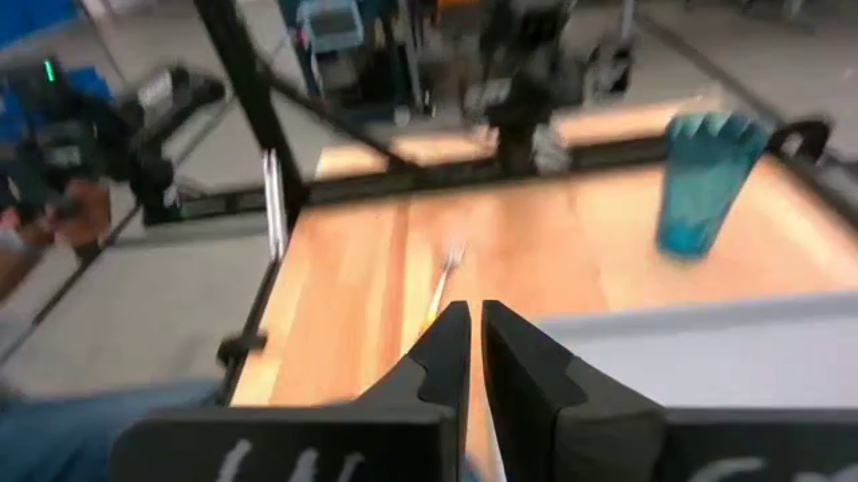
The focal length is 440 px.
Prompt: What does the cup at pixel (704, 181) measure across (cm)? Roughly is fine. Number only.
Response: 8

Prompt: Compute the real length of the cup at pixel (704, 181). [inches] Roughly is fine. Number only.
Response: 6

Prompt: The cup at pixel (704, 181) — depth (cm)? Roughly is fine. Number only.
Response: 44

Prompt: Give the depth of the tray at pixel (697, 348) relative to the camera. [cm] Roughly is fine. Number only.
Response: 42

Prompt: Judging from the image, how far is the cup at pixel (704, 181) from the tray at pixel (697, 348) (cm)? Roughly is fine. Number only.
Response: 17

